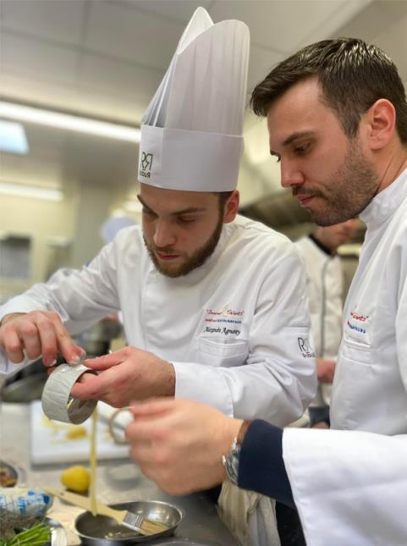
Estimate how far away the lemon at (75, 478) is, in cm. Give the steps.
Edges: (60, 479), (89, 479)
True size ≈ 7.4 cm
Apparent size = 89 − 60 = 29 px
Focal length ≈ 460 px
Distance from the camera = focal length × true size / apparent size = 460 × 7.4 / 29 = 117.4 cm
